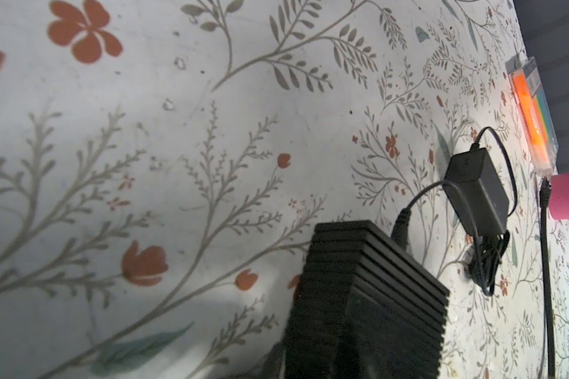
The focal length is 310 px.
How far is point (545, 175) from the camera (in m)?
0.43
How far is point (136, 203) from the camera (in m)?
0.09
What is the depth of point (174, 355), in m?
0.09
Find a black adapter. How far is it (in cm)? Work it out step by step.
Position in the image: (470, 171)
Edges: (451, 204), (501, 183)
Span in the image = sqrt((501 - 451)^2 + (204 - 183)^2) = 54 px
Actual span: about 3.9 cm
Depth = focal length * actual span / span in the image = 310 * 3.9 / 54 = 22.4 cm
